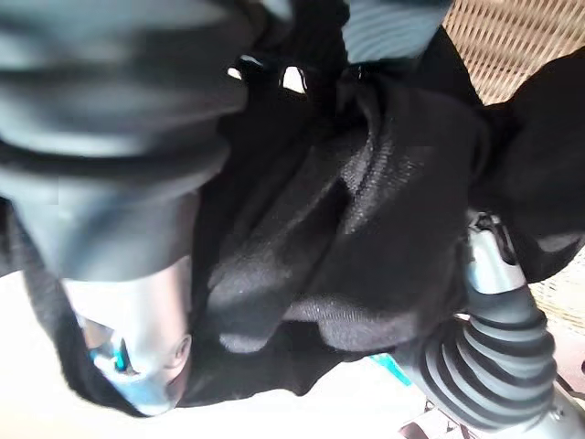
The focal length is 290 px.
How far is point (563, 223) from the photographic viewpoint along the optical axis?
150 mm

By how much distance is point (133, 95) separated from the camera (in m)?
0.050

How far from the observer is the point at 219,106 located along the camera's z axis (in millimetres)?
61

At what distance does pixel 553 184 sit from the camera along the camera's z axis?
0.147m

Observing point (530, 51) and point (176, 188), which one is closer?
point (176, 188)

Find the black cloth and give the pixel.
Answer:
(365, 229)

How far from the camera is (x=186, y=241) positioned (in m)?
0.079

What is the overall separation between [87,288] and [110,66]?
2.19 inches

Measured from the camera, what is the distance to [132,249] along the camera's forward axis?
0.232 ft

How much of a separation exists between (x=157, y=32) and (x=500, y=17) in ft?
1.562

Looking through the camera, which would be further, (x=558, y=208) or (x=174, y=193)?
(x=558, y=208)

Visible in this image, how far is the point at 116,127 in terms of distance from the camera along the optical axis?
5.3cm

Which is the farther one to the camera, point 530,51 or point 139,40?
point 530,51

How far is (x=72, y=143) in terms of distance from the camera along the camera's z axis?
2.10 inches

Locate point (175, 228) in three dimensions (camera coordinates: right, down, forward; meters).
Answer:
(-0.026, -0.001, 0.072)

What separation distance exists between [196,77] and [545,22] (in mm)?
482

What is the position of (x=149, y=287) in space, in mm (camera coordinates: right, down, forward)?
(-36, 15, 81)

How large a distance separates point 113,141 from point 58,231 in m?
0.025
